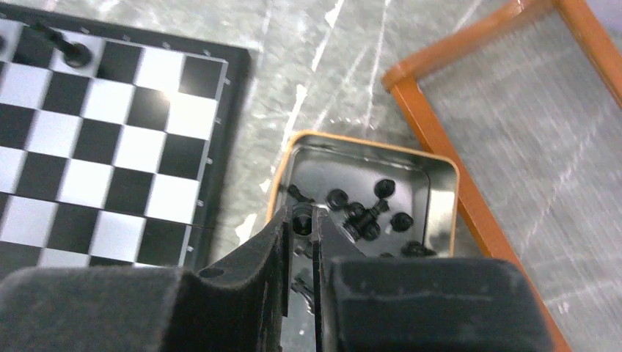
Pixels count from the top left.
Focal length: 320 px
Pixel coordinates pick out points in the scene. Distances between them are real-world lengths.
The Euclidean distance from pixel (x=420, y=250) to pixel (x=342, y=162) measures 9.1 centimetres.
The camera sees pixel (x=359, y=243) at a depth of 24.9 centimetres.
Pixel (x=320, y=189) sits 25.3 centimetres from the camera.
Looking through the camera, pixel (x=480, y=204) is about 23.7 centimetres away.
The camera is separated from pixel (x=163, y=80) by 24.3 centimetres.
